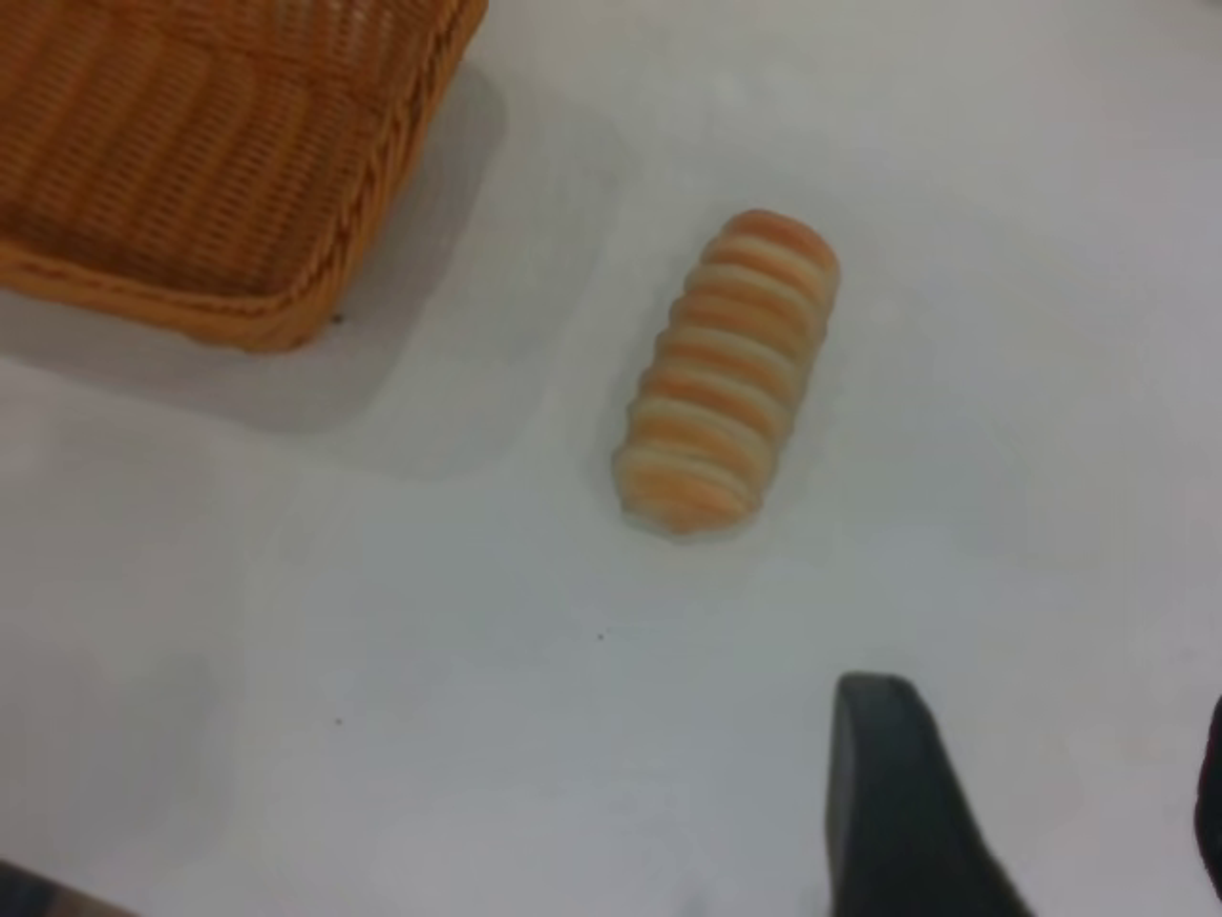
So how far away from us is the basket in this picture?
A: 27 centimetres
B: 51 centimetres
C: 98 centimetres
B: 51 centimetres
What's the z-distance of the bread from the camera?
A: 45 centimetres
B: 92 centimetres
A: 45 centimetres
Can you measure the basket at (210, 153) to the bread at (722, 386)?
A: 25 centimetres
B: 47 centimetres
A: 25 centimetres
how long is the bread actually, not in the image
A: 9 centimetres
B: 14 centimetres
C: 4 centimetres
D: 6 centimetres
B: 14 centimetres
